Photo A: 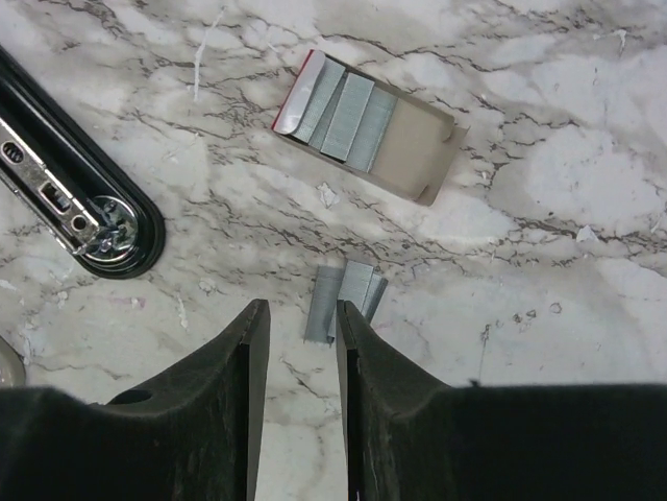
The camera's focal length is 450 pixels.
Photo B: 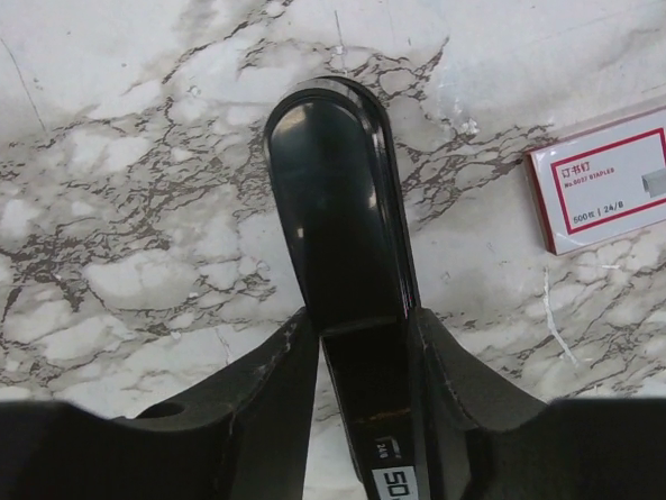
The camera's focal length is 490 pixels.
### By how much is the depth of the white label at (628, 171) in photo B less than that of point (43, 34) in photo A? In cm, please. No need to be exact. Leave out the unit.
3

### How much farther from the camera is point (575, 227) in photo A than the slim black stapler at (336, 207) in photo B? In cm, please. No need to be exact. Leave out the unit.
9

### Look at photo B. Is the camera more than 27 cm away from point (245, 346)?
No.

